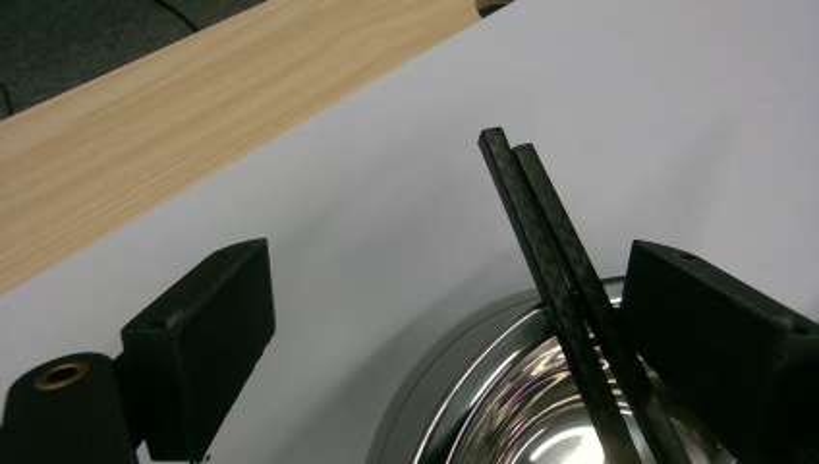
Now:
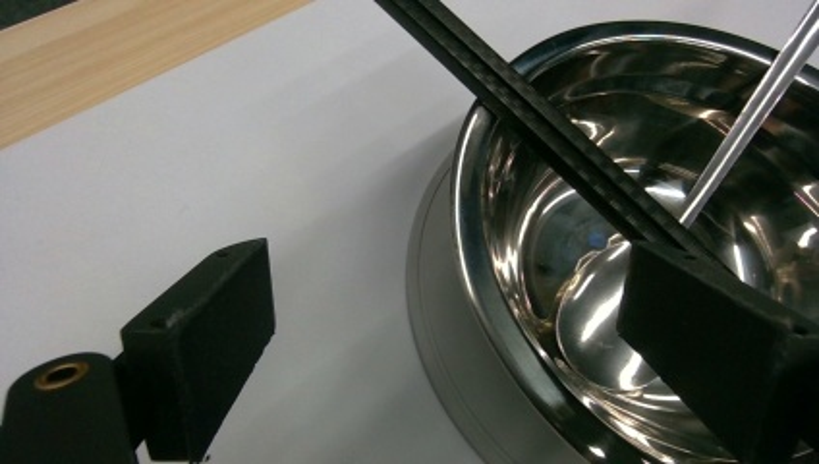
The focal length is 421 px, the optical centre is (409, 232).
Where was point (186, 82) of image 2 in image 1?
[107, 260]
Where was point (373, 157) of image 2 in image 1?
[322, 367]
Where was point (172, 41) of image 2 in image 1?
[105, 177]
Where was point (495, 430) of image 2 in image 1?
out of view
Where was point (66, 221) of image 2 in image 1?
out of view
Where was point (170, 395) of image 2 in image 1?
on the gripper
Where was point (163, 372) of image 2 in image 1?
on the gripper
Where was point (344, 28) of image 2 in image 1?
[298, 181]
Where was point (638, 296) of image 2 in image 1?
on the gripper
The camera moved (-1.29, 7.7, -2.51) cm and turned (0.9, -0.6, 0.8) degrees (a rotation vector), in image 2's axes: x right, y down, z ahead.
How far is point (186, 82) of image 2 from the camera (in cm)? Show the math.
In image 1: (107, 260)
Lens distortion: small
Corrected for the turn = (107, 260) rotated by (-0.9, 0.6, -0.8) degrees = (114, 271)
Disparity in y = 271 - 82 = 189 px
Pixels from centre = 271 - 232 = 39 px
Depth = (focal length * move down - pixels from centre * move ahead) / disparity = (421 * 7.7 - 39 * (-2.51)) / 189 = (3241.7 - (-97.89)) / 189 = 3339.59 / 189 = 17.7 cm
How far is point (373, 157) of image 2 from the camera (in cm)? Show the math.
In image 1: (322, 367)
Lens distortion: small
Corrected for the turn = (322, 367) rotated by (-0.9, 0.6, -0.8) degrees = (328, 375)
Disparity in y = 375 - 157 = 218 px
Pixels from centre = 375 - 232 = 143 px
Depth = (focal length * move down - pixels from centre * move ahead) / disparity = (421 * 7.7 - 143 * (-2.51)) / 218 = (3241.7 - (-358.93)) / 218 = 3600.63 / 218 = 16.5 cm
